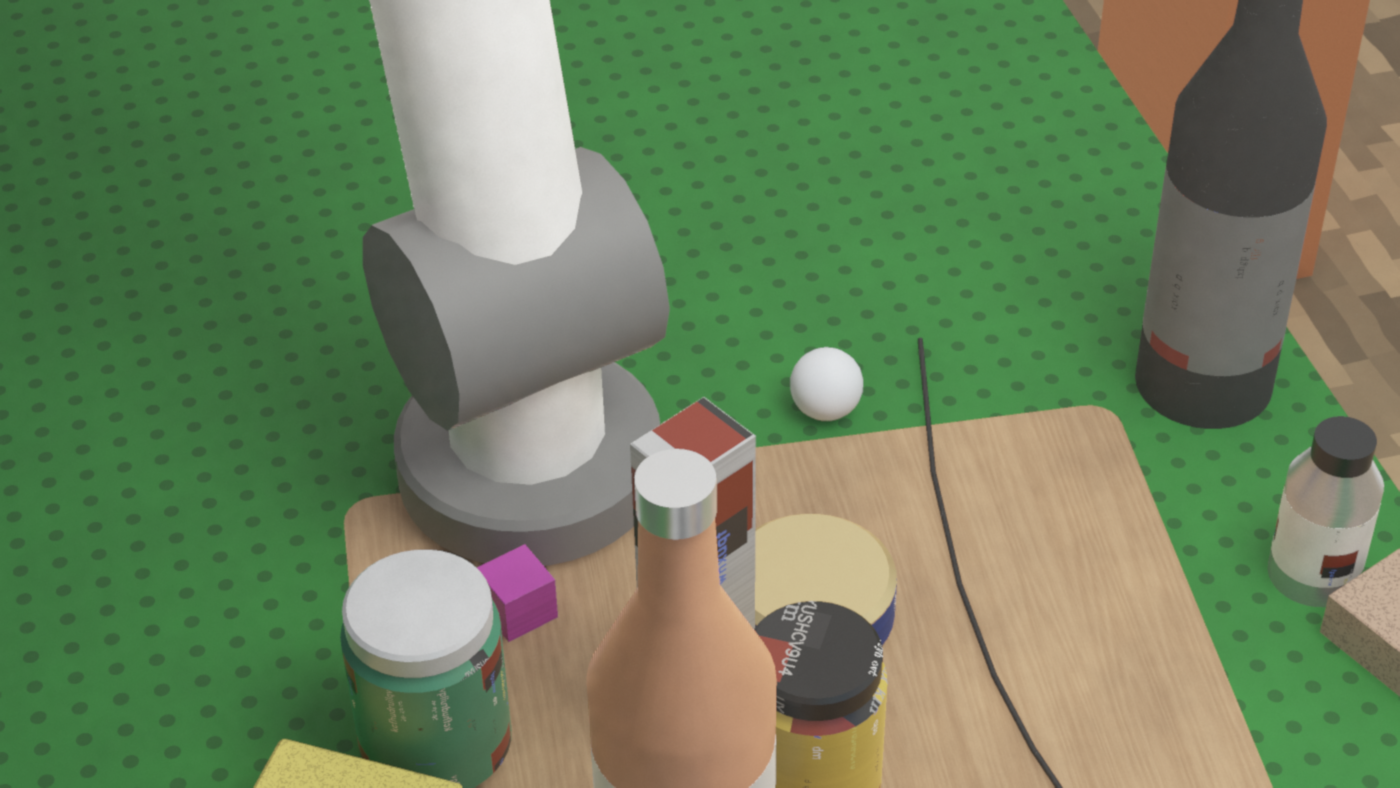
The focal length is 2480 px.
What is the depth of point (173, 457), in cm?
134.8
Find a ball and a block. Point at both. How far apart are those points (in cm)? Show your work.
Ball: at (826, 384), depth ≈ 133.4 cm
Block: at (521, 592), depth ≈ 123.4 cm
Gap in the image plane ≈ 18.8 cm
Depth gap = 133.4 − 123.4 = 10.0 cm
Straight-line distance = √(gap in the image plane² + depth gap²) = √(18.8² + 10.0²) = 21.3 cm
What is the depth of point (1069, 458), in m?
1.338
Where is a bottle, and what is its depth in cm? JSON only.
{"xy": [680, 653], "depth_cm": 94.8}
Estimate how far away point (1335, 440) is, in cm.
120.7
